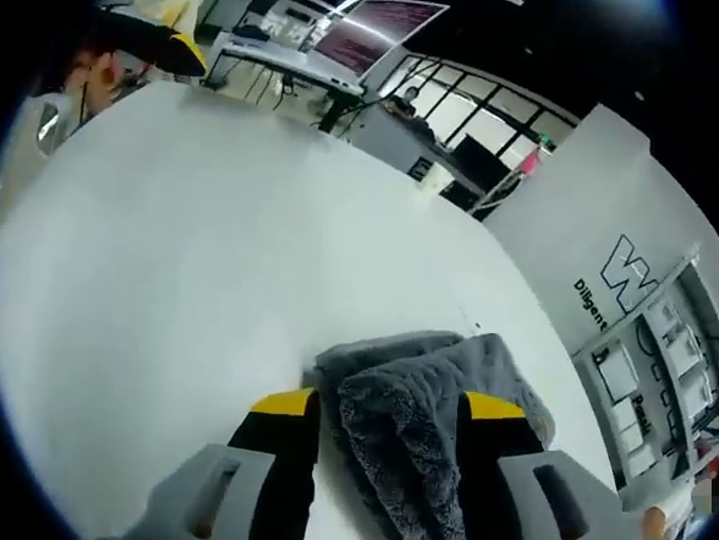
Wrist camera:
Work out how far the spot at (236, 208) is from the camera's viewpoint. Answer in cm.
Looks like 22.7 centimeters.
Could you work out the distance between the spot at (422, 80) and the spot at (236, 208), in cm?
Somewhere around 642.2 centimeters.
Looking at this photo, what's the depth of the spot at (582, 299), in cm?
It's about 169.2 centimeters away.
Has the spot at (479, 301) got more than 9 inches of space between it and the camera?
yes
